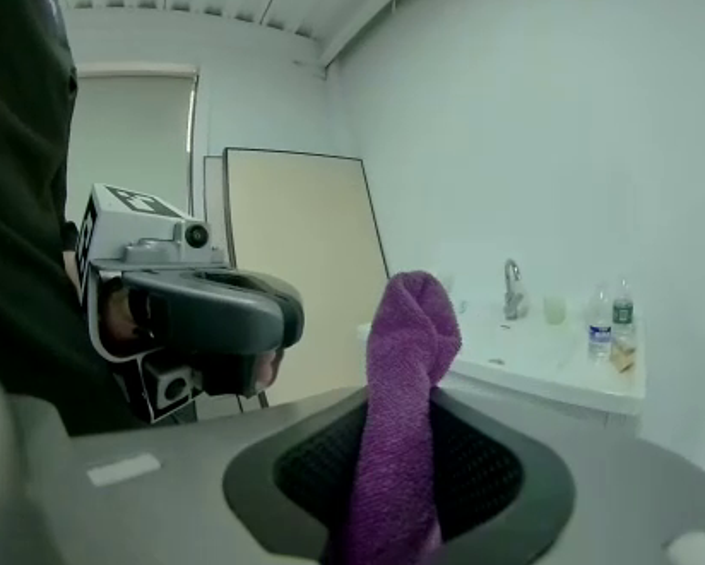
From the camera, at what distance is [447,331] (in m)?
0.108

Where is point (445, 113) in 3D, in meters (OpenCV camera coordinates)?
(0.443, -0.862, 1.097)

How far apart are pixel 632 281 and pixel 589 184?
1.281ft

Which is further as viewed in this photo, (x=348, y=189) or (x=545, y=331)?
(x=348, y=189)

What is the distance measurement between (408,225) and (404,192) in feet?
0.648

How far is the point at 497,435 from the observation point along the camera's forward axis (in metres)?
0.063

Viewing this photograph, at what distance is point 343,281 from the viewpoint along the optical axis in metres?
1.586

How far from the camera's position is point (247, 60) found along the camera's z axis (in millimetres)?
1622

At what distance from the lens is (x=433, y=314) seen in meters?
0.110

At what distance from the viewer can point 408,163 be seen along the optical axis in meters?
1.387

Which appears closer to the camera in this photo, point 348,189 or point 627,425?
point 627,425

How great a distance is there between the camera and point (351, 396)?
0.098 m

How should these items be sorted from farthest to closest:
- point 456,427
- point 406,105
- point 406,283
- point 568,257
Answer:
point 406,105 → point 568,257 → point 406,283 → point 456,427

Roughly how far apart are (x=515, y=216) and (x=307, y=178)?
1.219 meters

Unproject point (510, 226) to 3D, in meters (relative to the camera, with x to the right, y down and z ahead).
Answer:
(0.664, -0.234, 0.943)

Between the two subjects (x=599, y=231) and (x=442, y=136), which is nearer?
(x=599, y=231)

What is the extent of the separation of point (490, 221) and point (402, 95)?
37.98 inches

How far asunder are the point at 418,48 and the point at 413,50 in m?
0.040

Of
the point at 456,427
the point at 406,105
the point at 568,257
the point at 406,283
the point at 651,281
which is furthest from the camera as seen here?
the point at 406,105

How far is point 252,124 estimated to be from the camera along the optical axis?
1.656 metres

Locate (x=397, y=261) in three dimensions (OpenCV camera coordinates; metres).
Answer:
(0.284, -0.135, 1.620)

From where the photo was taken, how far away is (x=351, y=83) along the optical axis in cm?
170.1

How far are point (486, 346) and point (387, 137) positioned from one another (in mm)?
1345
